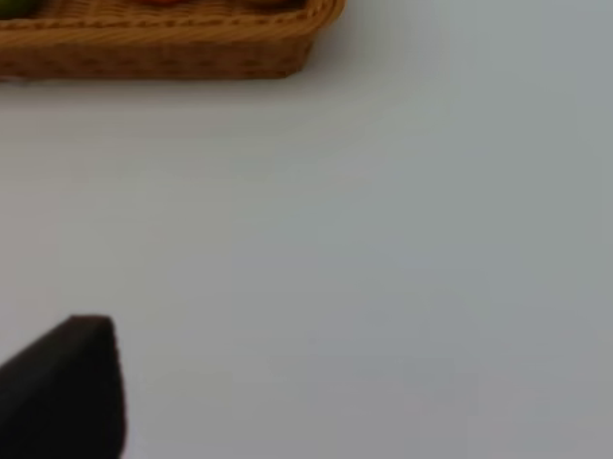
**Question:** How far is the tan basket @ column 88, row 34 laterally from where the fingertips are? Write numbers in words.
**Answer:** seven inches to the left

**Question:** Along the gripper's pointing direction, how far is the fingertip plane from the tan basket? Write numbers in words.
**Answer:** fourteen inches

